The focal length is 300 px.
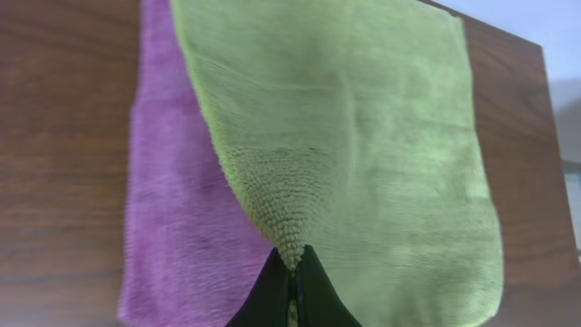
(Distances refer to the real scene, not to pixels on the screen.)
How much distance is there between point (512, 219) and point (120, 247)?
0.397m

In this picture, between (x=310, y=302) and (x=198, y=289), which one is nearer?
(x=310, y=302)

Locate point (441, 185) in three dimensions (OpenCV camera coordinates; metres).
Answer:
(0.155, 0.024, 0.295)

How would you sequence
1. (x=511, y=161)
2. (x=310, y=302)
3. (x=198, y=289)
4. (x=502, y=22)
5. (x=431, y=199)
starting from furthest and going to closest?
(x=502, y=22) → (x=511, y=161) → (x=431, y=199) → (x=198, y=289) → (x=310, y=302)

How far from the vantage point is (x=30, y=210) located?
0.171m

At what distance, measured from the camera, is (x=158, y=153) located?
19.8cm

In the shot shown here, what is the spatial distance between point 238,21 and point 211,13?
0.069ft

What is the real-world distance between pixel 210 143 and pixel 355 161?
12.3cm

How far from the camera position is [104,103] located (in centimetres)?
19.7

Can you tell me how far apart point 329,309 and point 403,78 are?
0.287m

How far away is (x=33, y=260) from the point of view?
168mm

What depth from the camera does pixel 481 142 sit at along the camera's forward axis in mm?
341

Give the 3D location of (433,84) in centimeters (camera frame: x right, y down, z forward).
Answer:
(15.8, -8.4, 31.9)

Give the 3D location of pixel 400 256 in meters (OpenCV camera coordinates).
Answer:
(0.099, 0.083, 0.257)

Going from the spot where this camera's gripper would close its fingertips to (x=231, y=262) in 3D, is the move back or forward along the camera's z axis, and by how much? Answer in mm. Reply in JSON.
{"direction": "forward", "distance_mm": 103}

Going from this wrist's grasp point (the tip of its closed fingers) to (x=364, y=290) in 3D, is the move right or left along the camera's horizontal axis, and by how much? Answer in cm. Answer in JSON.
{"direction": "right", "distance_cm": 6.2}

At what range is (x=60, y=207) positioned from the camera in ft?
0.580

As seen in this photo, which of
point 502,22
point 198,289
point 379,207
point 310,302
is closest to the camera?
point 310,302

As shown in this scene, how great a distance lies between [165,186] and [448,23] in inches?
14.29

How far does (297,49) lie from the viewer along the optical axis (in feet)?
0.840

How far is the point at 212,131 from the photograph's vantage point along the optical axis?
0.210 meters

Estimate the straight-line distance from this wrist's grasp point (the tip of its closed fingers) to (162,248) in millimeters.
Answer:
124

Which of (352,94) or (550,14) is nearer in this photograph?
(352,94)

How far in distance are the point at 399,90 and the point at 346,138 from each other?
90mm

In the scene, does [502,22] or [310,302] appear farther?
[502,22]

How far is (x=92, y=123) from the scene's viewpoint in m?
0.192

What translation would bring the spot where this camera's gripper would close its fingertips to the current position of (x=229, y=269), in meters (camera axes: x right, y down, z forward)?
(-0.039, 0.037, 0.102)
